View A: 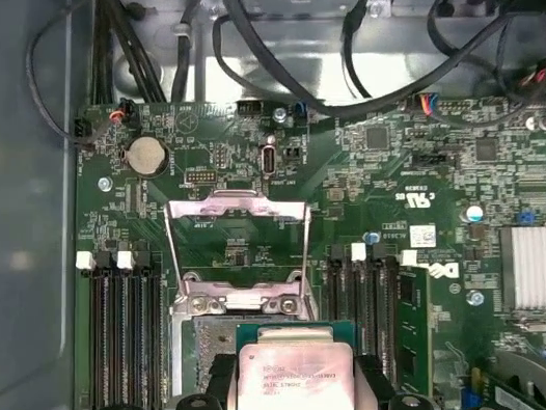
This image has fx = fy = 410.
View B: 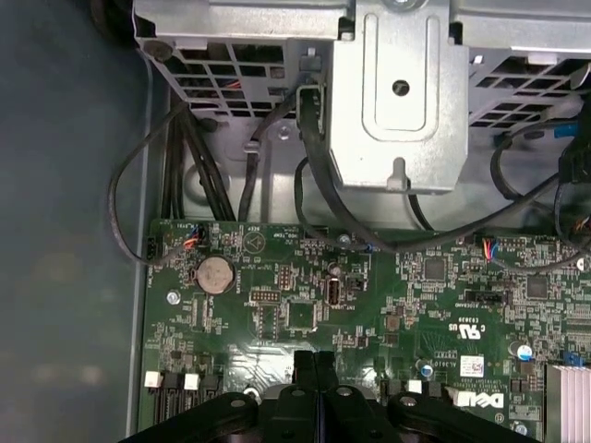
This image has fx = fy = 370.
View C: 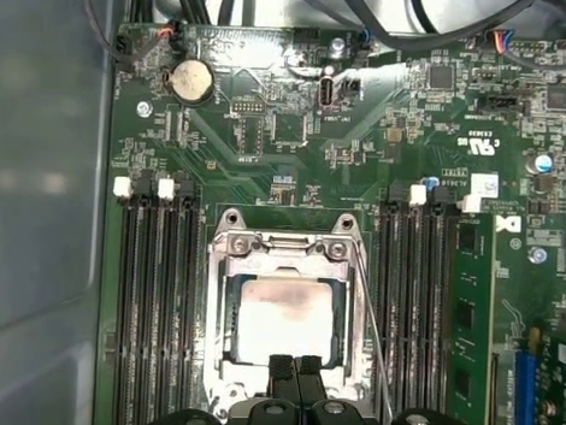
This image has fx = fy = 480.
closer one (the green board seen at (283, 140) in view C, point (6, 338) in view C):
Point (6, 338) in view C
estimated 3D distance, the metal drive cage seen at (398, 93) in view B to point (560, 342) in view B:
17 cm
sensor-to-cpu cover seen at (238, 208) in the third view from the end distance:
22 cm
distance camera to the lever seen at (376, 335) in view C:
23 cm
